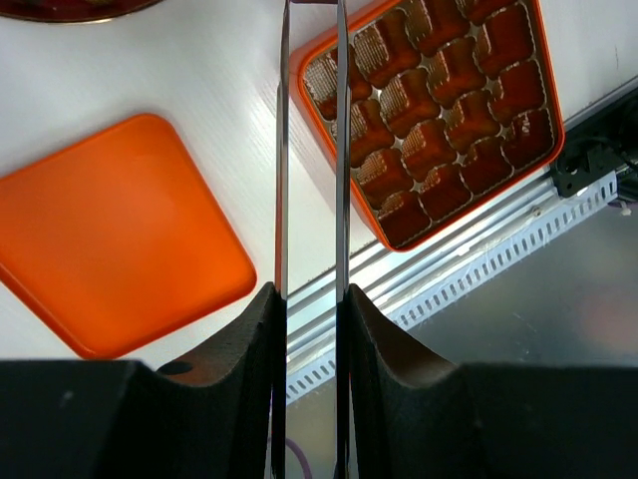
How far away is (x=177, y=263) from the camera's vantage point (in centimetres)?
36.0

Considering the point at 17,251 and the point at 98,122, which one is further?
the point at 17,251

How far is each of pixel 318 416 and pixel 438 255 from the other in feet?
0.830

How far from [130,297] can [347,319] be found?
30.0 centimetres

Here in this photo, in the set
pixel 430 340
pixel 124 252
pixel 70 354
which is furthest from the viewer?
pixel 430 340

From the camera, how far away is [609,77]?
38.8cm

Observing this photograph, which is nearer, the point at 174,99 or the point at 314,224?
the point at 174,99

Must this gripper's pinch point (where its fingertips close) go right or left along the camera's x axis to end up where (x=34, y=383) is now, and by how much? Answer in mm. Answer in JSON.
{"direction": "left", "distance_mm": 21}

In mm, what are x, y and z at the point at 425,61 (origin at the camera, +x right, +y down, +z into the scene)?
(78, -134, 289)

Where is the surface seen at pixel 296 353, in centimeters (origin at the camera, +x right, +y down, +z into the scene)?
(-2.6, 12.6, 44.1)

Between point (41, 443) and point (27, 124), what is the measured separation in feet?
1.103

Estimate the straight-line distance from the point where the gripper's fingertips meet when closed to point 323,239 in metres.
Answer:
0.239

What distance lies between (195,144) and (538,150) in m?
0.302

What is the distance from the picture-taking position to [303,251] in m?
0.388

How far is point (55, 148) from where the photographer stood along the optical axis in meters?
0.296

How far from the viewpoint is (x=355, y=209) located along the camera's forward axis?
377 mm

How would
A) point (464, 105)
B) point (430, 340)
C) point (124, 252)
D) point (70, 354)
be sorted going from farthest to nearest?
point (430, 340) > point (70, 354) > point (124, 252) > point (464, 105)

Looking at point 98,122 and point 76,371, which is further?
point 98,122

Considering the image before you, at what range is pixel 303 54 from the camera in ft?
0.882

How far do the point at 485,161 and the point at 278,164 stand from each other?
19.7cm

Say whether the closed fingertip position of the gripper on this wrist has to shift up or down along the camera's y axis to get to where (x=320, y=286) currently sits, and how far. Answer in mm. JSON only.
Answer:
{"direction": "down", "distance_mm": 29}

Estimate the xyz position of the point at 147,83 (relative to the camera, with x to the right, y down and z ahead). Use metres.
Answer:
(-0.130, -0.119, 0.292)

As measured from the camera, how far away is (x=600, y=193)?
1.473 ft

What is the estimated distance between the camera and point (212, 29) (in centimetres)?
28.8

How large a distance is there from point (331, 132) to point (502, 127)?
0.491 feet

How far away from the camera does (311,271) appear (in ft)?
1.314

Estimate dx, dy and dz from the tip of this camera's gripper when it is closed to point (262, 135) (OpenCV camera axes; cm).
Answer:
(-4.5, -10.8, 18.1)
